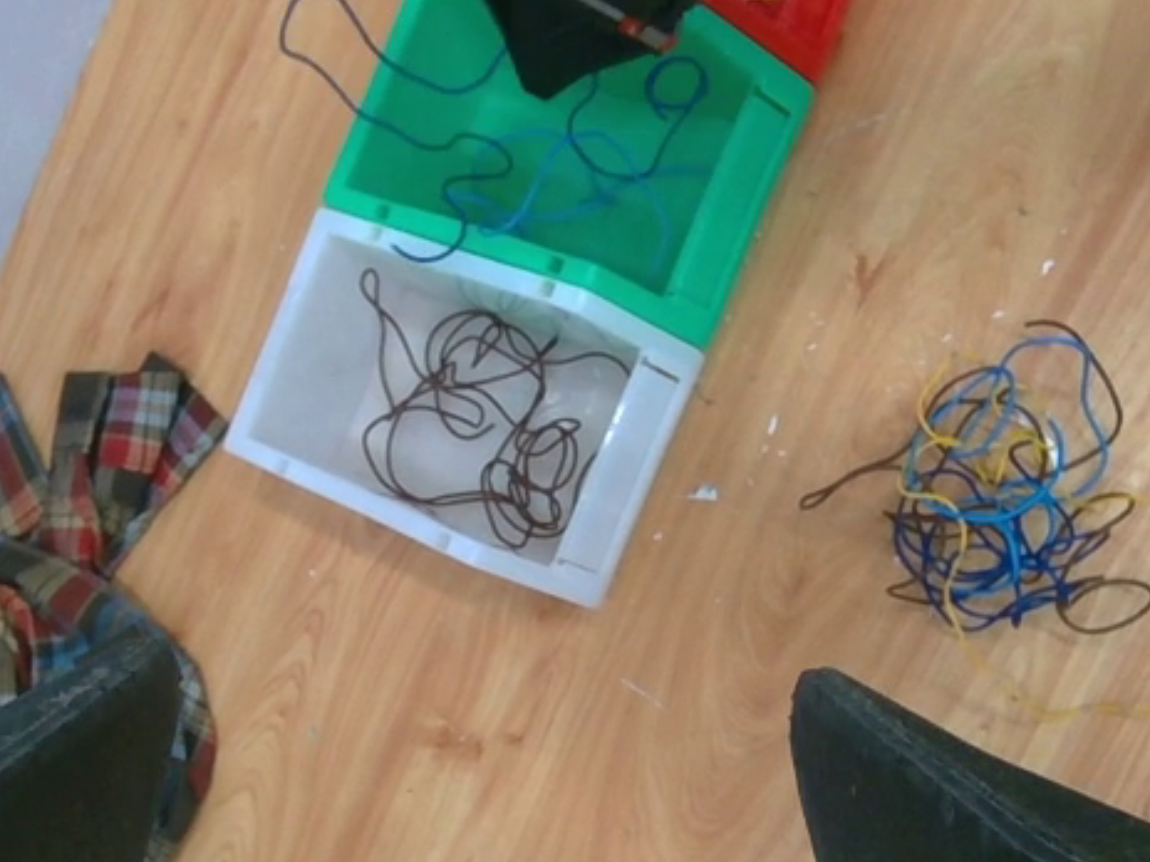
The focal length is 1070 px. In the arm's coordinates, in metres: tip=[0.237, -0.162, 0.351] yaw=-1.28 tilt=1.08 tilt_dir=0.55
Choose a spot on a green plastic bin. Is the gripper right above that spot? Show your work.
Green plastic bin: at (754, 102)
Spot straight below the gripper: (826, 700)
Offset right in the image: about -0.014 m
Offset up in the image: about 0.246 m
Image right, in the arm's axes = (cos(yaw), sin(yaw)) = (cos(-1.28), sin(-1.28)) = (0.287, -0.958)
Image up, in the arm's axes = (-sin(yaw), cos(yaw)) = (0.958, 0.287)
Move = offset right * image right + offset up * image up = -0.014 * (0.287, -0.958) + 0.246 * (0.958, 0.287) = (0.232, 0.084) m
Goal = tip + move = (0.237, -0.162) + (0.232, 0.084) = (0.469, -0.078) m
Length of the move = sqrt(0.232^2 + 0.084^2) = 0.247 m
Lined up (within 0.02 m)? 0.247 >= 0.02, so no
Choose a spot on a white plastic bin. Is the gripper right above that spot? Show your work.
White plastic bin: at (316, 392)
Spot straight below the gripper: (826, 700)
Offset right in the image: about -0.228 m
Offset up in the image: about 0.144 m
Image right, in the arm's axes = (cos(yaw), sin(yaw)) = (cos(-1.28), sin(-1.28)) = (0.287, -0.958)
Image up, in the arm's axes = (-sin(yaw), cos(yaw)) = (0.958, 0.287)
Move = offset right * image right + offset up * image up = -0.228 * (0.287, -0.958) + 0.144 * (0.958, 0.287) = (0.073, 0.260) m
Goal = tip + move = (0.237, -0.162) + (0.073, 0.260) = (0.310, 0.098) m
Length of the move = sqrt(0.073^2 + 0.260^2) = 0.270 m
Lined up (within 0.02 m)? 0.270 >= 0.02, so no
